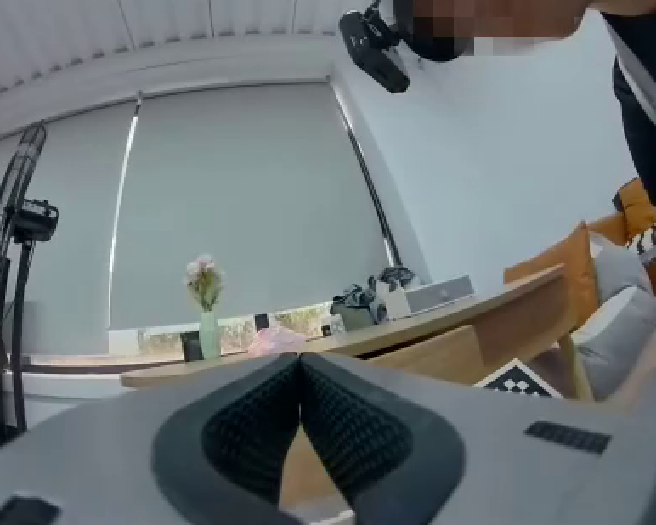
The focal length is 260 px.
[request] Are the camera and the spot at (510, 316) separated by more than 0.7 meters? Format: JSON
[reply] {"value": false}
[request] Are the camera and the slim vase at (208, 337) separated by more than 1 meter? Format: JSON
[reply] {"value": false}
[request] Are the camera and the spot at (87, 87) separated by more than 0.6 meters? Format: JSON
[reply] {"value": true}
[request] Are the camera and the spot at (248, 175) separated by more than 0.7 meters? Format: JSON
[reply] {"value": true}
